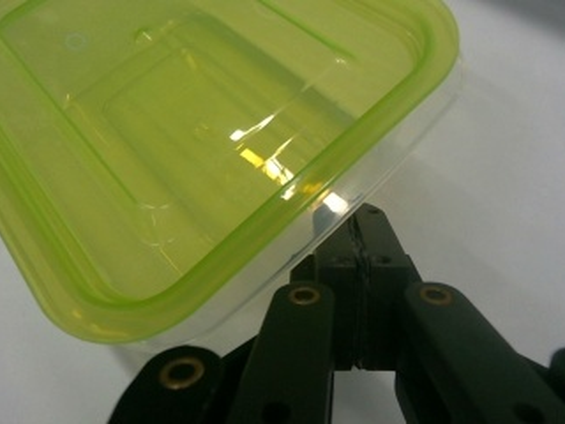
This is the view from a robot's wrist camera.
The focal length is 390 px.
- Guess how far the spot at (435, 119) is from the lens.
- 13.3 cm
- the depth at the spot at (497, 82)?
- 13.8 cm
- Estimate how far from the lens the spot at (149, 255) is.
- 12.6 cm
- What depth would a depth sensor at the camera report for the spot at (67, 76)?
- 18.5 cm
